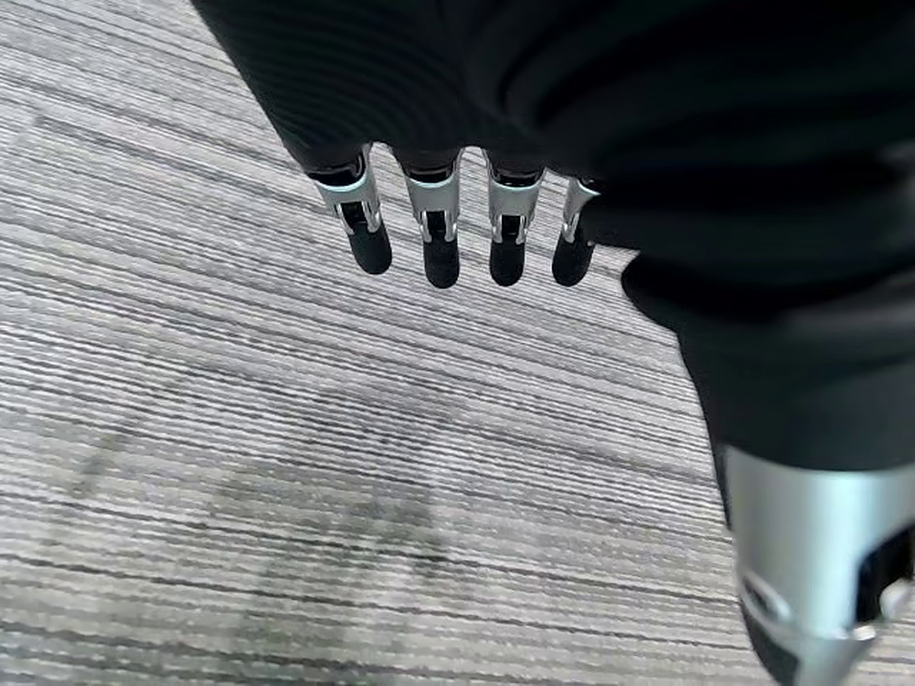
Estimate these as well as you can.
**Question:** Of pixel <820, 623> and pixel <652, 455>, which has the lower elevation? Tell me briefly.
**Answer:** It's pixel <652, 455>.

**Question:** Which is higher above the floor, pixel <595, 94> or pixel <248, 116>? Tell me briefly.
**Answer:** Pixel <595, 94> is higher.

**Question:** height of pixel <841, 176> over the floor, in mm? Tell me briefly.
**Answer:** Its height is 270 mm.

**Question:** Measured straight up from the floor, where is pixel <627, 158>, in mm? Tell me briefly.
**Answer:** Its height is 258 mm.

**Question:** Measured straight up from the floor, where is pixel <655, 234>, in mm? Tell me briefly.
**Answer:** Its height is 252 mm.

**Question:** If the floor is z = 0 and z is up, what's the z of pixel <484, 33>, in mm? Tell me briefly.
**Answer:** It's 261 mm up.

